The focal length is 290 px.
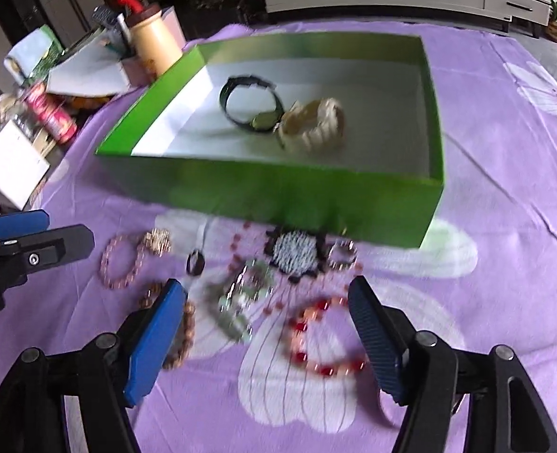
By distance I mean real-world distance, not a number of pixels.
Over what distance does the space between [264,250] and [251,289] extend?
3.2 cm

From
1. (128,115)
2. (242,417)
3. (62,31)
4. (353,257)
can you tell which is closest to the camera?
(242,417)

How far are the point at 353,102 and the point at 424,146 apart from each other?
0.097 meters

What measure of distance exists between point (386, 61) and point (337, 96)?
70 mm

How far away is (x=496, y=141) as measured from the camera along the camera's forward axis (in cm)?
22.7

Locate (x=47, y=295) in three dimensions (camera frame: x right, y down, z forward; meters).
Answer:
(-0.250, 0.080, 0.236)

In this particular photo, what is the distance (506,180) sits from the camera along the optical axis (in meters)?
0.203

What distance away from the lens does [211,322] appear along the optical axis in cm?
19.7

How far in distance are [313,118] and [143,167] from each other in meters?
0.173

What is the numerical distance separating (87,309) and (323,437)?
0.731 ft

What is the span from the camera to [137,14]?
1.036ft

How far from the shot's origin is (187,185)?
0.213m

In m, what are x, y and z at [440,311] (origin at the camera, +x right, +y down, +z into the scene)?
(0.108, 0.058, 0.167)

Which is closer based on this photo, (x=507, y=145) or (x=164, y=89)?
(x=507, y=145)

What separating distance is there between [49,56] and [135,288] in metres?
0.645

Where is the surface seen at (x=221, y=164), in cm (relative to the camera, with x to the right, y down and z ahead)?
(-3.6, -3.8, 17.7)

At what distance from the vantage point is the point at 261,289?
0.201 meters

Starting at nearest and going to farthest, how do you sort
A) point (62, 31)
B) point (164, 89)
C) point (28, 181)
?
point (164, 89) → point (28, 181) → point (62, 31)

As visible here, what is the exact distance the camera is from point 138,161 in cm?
20.6

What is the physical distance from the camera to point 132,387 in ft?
0.212

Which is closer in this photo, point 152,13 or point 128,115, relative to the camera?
point 128,115

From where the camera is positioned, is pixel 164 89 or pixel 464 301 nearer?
pixel 464 301

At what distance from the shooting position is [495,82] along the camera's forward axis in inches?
10.83
